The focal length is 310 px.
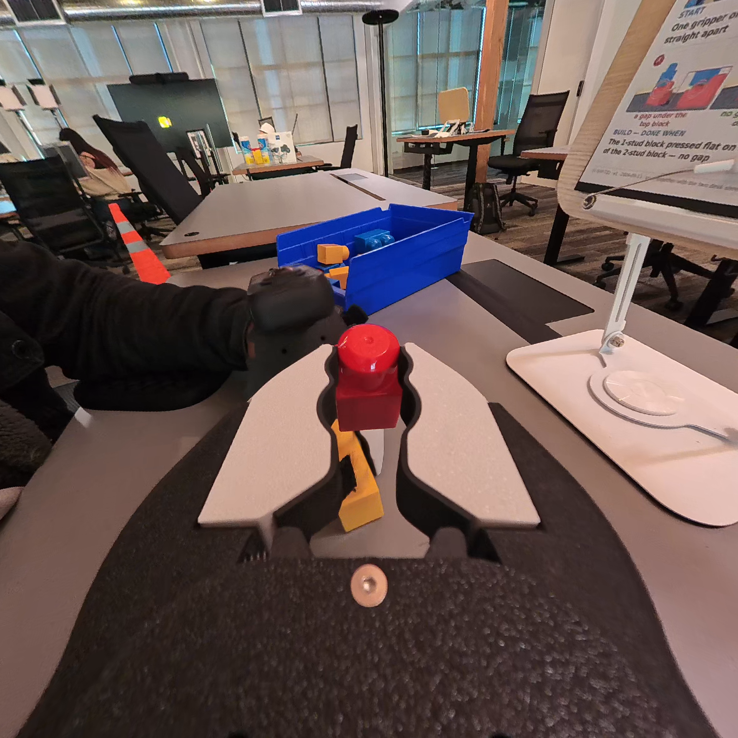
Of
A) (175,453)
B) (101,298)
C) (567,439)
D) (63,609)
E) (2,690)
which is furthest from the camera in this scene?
(101,298)

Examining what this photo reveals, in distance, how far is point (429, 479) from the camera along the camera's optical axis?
7.1 cm

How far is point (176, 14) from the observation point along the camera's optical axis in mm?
4559

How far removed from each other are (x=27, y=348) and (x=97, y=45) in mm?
7485

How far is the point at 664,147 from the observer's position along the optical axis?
0.778 ft

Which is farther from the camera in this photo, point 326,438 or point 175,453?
point 175,453

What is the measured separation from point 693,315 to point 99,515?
2.276 meters

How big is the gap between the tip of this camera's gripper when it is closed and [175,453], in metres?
0.264

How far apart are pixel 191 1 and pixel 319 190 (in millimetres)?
6083

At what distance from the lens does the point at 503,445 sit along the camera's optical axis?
80 millimetres

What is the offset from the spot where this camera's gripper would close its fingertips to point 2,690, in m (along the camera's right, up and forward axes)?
(-0.209, -0.192, 0.032)

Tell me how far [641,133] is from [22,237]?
13.204 ft

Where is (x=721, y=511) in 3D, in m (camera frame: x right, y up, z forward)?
(0.246, -0.099, 0.217)

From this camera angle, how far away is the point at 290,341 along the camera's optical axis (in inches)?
9.15

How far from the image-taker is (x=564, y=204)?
31.7 cm

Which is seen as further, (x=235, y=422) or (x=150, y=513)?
(x=235, y=422)

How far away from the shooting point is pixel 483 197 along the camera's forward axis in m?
3.036

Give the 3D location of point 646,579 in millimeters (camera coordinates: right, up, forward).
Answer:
(172, -131, 192)

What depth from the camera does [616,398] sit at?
0.298m

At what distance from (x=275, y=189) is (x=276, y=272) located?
1.413 m

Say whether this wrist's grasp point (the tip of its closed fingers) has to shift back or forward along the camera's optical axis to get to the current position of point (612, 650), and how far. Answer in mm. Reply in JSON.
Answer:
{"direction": "back", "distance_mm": 101}

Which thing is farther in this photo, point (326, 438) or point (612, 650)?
point (326, 438)

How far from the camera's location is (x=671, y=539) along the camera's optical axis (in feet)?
0.684

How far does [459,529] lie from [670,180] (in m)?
0.317

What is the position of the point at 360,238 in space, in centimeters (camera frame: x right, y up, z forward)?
(-1.7, 25.9, 61.6)

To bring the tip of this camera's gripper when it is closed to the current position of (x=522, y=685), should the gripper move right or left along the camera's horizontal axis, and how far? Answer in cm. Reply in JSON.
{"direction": "right", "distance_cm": 2.0}

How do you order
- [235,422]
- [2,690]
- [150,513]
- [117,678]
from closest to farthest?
[117,678] → [150,513] → [235,422] → [2,690]
